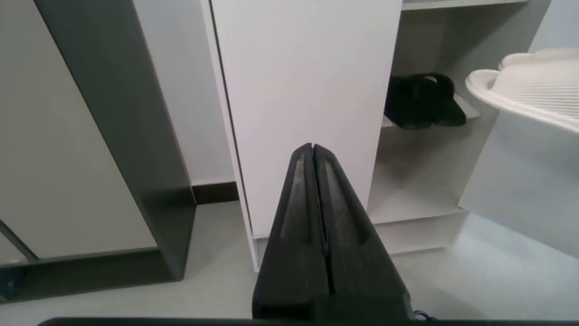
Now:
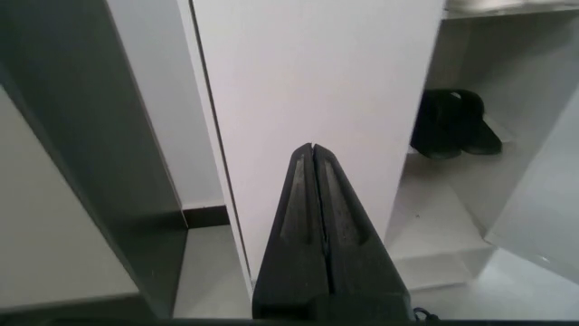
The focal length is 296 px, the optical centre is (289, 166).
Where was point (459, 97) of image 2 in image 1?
[433, 80]
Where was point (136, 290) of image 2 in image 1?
[155, 245]
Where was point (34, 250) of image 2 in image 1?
[74, 204]
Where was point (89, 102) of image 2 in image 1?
[119, 81]
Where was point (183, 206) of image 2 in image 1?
[192, 183]
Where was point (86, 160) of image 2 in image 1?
[118, 128]
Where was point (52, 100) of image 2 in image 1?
[95, 75]
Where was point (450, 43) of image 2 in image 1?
[428, 35]
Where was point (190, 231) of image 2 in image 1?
[198, 207]
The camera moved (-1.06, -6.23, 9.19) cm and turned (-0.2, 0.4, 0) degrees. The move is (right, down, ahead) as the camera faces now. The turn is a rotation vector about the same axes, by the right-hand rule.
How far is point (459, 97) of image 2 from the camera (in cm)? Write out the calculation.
In image 1: (433, 80)
Lens distortion: small
Without the rotation = (433, 80) rotated by (0.2, -0.4, 0) degrees = (431, 79)
Parallax in x = 431 − 459 = -28 px
Pixels from centre = 431 − 289 = 142 px
Depth = (focal length × move right − pixels from centre × move ahead) / parallax = (296 × (-1.06) − 142 × 9.19) / (-28) = (-313.76 − 1304.98) / (-28) = -1618.74 / (-28) = 57.8 cm
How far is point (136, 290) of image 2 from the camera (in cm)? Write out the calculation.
In image 1: (155, 245)
Lens distortion: small
Without the rotation = (155, 245) rotated by (0.2, -0.4, 0) degrees = (153, 244)
Parallax in y = 244 − 290 = -46 px
Pixels from centre = 244 − 166 = 78 px
Depth = (focal length × move down − pixels from centre × move ahead) / parallax = (296 × (-6.23) − 78 × 9.19) / (-46) = (-1844.08 − 716.82) / (-46) = -2560.9 / (-46) = 55.7 cm
